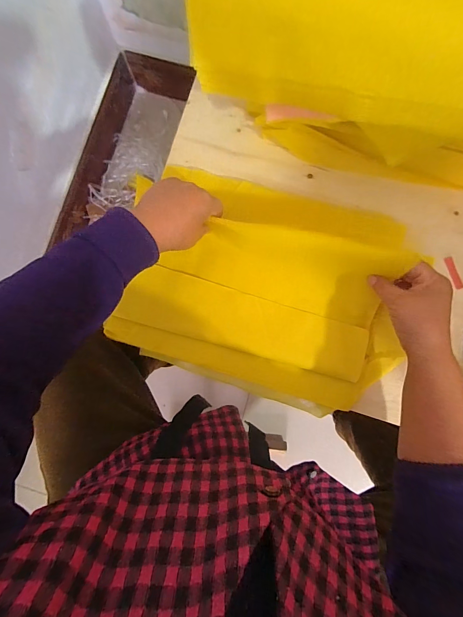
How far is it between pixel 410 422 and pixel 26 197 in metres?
0.83

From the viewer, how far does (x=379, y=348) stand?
0.41 m

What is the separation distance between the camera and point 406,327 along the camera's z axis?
1.060 feet

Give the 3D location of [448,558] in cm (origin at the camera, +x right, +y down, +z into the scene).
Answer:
(19.3, 22.3, 26.4)

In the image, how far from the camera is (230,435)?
371 mm

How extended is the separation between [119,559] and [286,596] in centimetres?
11.0

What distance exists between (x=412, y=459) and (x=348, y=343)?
0.475 feet

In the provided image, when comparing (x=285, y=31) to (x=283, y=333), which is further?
(x=283, y=333)

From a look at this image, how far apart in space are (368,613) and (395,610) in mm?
23

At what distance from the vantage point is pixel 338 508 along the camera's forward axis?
42.2 cm

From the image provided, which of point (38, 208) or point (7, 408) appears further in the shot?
point (38, 208)

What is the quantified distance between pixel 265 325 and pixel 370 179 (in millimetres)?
264

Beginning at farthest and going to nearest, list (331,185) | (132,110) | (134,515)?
1. (132,110)
2. (331,185)
3. (134,515)

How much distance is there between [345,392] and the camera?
404mm

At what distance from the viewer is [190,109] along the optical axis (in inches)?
18.14

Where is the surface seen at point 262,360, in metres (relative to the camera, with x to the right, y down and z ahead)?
(0.043, 0.071, 0.409)

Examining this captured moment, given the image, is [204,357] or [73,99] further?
[73,99]

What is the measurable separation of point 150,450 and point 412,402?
0.31 m

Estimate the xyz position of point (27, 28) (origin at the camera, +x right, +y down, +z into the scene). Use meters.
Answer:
(-0.380, -0.522, 0.553)

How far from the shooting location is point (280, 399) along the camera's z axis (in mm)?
419

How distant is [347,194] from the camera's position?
439 millimetres

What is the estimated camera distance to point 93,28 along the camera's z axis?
70.0cm

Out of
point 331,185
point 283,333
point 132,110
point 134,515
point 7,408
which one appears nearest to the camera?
point 134,515
